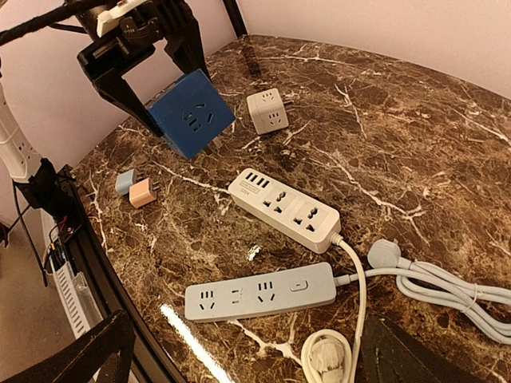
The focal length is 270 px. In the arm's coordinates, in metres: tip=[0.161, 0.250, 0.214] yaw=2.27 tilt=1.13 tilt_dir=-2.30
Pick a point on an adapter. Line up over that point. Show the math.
Adapter: pixel (307, 286)
Going straight down, the gripper lands at: (302, 356)
Gap right in the picture ≈ 0.011 m
Gap up in the picture ≈ 0.073 m
Picture right, in the arm's axes = (cos(yaw), sin(yaw)) = (cos(2.27), sin(2.27)) = (-0.644, 0.765)
Picture up, in the arm's axes = (-sin(yaw), cos(yaw)) = (-0.765, -0.644)
Move = gap right × picture right + gap up × picture up = 0.011 × (-0.644, 0.765) + 0.073 × (-0.765, -0.644) = (-0.063, -0.039) m
Target = tip + move = (0.161, 0.250) + (-0.063, -0.039) = (0.098, 0.211) m
Distance to move = √((-0.063)² + (-0.039)²) = 0.074 m
Lined up already (within 0.02 m)? 0.074 ≥ 0.02, so no
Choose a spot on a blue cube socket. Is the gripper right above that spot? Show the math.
Blue cube socket: pixel (190, 115)
Going straight down, the gripper lands at: (302, 356)
Gap right in the picture ≈ -0.057 m
Gap up in the picture ≈ 0.175 m
Picture right, in the arm's axes = (cos(yaw), sin(yaw)) = (cos(2.27), sin(2.27)) = (-0.644, 0.765)
Picture up, in the arm's axes = (-sin(yaw), cos(yaw)) = (-0.765, -0.644)
Move = gap right × picture right + gap up × picture up = -0.057 × (-0.644, 0.765) + 0.175 × (-0.765, -0.644) = (-0.097, -0.156) m
Target = tip + move = (0.161, 0.250) + (-0.097, -0.156) = (0.064, 0.094) m
Distance to move = √((-0.097)² + (-0.156)²) = 0.184 m
Lined up (within 0.02 m)? 0.184 ≥ 0.02, so no
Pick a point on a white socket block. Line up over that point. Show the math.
White socket block: pixel (267, 109)
Going straight down, the gripper lands at: (302, 356)
Gap right in the picture ≈ -0.014 m
Gap up in the picture ≈ 0.356 m
Picture right, in the arm's axes = (cos(yaw), sin(yaw)) = (cos(2.27), sin(2.27)) = (-0.644, 0.765)
Picture up, in the arm's axes = (-sin(yaw), cos(yaw)) = (-0.765, -0.644)
Move = gap right × picture right + gap up × picture up = -0.014 × (-0.644, 0.765) + 0.356 × (-0.765, -0.644) = (-0.263, -0.240) m
Target = tip + move = (0.161, 0.250) + (-0.263, -0.240) = (-0.102, 0.010) m
Distance to move = √((-0.263)² + (-0.240)²) = 0.356 m
Lined up already (within 0.02 m)? 0.356 ≥ 0.02, so no
